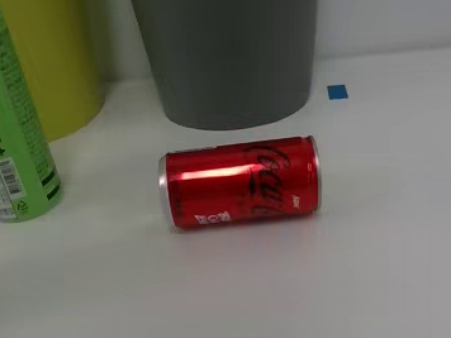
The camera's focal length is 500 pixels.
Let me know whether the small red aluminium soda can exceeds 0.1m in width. nope
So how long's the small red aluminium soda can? 0.103m
